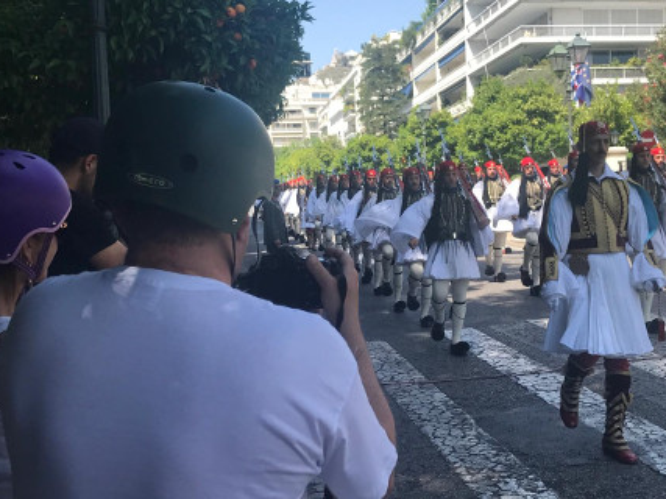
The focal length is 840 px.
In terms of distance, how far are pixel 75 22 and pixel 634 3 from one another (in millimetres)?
54653

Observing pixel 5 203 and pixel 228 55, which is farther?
pixel 228 55

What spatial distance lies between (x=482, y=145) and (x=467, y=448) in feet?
132

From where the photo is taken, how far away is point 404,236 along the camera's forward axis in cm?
931

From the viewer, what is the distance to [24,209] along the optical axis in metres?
2.04

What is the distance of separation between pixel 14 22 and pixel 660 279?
17.3ft

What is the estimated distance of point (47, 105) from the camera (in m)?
7.16

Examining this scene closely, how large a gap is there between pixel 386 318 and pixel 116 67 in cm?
527

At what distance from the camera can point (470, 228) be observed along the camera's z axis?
933cm

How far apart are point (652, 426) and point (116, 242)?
3.88 m

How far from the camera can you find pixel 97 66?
599cm

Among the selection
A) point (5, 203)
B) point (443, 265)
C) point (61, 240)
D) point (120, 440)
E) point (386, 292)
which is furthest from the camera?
point (386, 292)

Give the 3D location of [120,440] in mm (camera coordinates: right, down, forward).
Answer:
(-297, 269, 1206)

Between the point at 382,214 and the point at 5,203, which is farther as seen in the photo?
the point at 382,214

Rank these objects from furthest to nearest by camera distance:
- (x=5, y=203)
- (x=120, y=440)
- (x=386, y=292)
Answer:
1. (x=386, y=292)
2. (x=5, y=203)
3. (x=120, y=440)

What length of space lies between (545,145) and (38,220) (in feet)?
136

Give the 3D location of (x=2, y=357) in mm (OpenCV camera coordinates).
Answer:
(-527, 173, 1385)

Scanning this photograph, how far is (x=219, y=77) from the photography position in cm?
701

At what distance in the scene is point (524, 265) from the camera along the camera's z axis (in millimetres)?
13255

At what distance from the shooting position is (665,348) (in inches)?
308

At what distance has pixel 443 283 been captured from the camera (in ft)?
29.6

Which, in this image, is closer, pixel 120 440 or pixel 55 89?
pixel 120 440

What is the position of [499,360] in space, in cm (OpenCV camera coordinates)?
(153, 102, 762)
